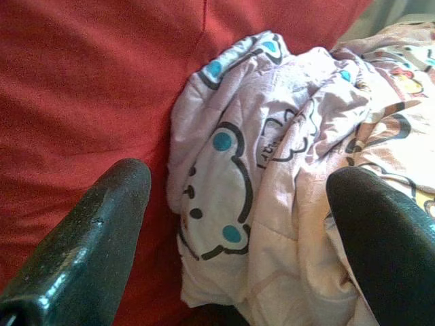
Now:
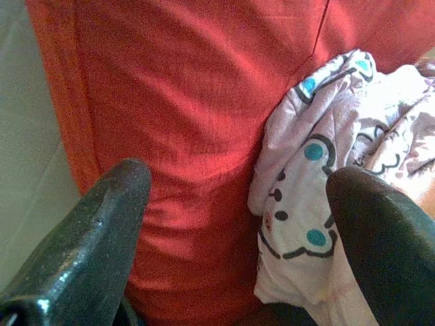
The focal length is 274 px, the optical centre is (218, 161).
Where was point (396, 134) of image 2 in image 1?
[303, 117]
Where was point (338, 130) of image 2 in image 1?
[246, 116]
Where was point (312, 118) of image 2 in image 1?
[219, 105]
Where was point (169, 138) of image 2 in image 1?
[16, 139]
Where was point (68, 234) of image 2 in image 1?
on the gripper
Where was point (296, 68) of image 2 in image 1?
[189, 48]
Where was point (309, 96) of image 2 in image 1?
[215, 81]
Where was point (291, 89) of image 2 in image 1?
[194, 74]
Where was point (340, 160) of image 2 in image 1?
[249, 149]
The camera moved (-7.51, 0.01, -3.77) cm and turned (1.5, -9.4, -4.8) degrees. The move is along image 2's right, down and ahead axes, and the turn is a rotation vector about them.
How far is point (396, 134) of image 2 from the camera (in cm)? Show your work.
Match in image 1: (303, 117)
Lens distortion: small
With the camera's turn undone = (303, 117) rotated by (-1.5, 9.4, 4.8) degrees = (358, 131)
Parallax in x = 358 - 396 = -38 px
Pixels from centre = 358 - 218 = 140 px
Depth = (focal length × move right - pixels from centre × move ahead) / parallax = (274 × (-7.51) - 140 × (-3.77)) / (-38) = (-2057.74 - (-527.8)) / (-38) = -1529.94 / (-38) = 40.3 cm
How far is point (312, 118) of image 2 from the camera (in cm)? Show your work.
Match in image 1: (219, 105)
Lens distortion: small
With the camera's turn undone = (219, 105) rotated by (-1.5, 9.4, 4.8) degrees = (269, 114)
Parallax in x = 269 - 312 = -43 px
Pixels from centre = 269 - 218 = 51 px
Depth = (focal length × move right - pixels from centre × move ahead) / parallax = (274 × (-7.51) - 51 × (-3.77)) / (-43) = (-2057.74 - (-192.27)) / (-43) = -1865.47 / (-43) = 43.4 cm
